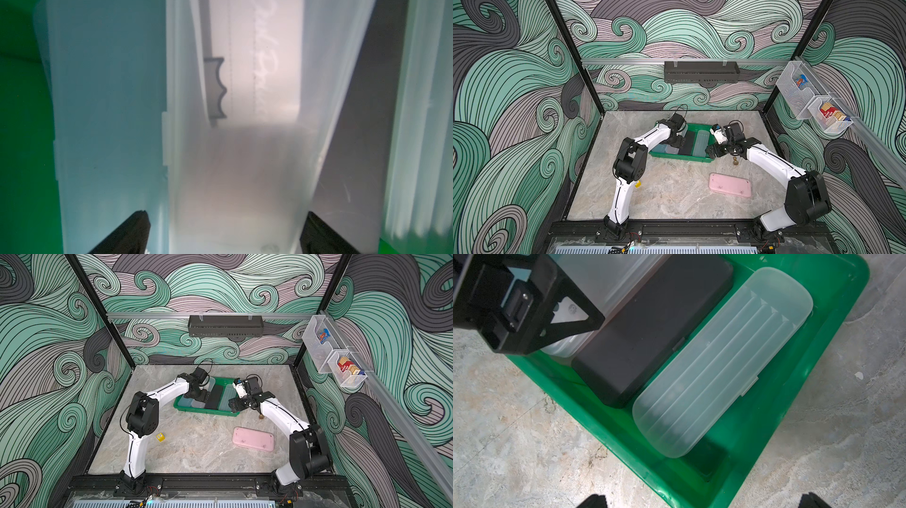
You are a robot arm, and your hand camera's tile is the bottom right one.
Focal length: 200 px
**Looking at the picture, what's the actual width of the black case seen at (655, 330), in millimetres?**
75 millimetres

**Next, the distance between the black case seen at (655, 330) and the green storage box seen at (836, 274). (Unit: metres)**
0.18 metres

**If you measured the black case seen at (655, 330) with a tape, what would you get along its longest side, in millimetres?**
198 millimetres

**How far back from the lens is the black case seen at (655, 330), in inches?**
9 inches

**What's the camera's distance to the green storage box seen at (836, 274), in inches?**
7 inches

